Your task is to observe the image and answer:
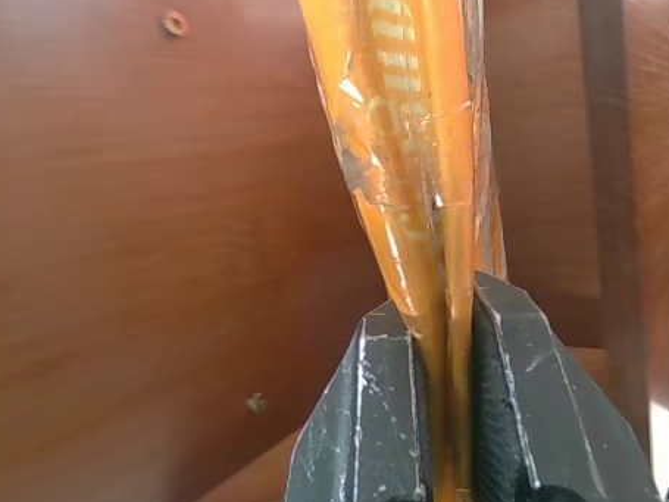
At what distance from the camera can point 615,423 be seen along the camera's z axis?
62mm

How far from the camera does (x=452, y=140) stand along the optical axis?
0.071 m

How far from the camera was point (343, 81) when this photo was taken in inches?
2.84

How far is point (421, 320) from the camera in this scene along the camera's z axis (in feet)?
0.246

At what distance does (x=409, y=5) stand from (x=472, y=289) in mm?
36

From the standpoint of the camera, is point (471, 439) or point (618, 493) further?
point (471, 439)

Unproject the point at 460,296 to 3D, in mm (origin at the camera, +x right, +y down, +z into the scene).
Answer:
(17, 6, 75)

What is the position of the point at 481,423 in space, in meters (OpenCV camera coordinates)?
(0.019, 0.022, 0.073)

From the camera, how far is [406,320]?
0.075m

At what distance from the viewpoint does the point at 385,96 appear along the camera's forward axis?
71 mm

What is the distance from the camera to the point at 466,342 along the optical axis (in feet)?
0.248

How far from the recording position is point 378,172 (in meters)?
0.072

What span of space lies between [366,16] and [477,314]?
0.040 m

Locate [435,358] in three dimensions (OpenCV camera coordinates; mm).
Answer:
(14, 14, 76)

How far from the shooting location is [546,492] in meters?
0.057

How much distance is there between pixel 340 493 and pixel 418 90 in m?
0.047

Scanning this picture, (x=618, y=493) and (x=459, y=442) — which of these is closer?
(x=618, y=493)
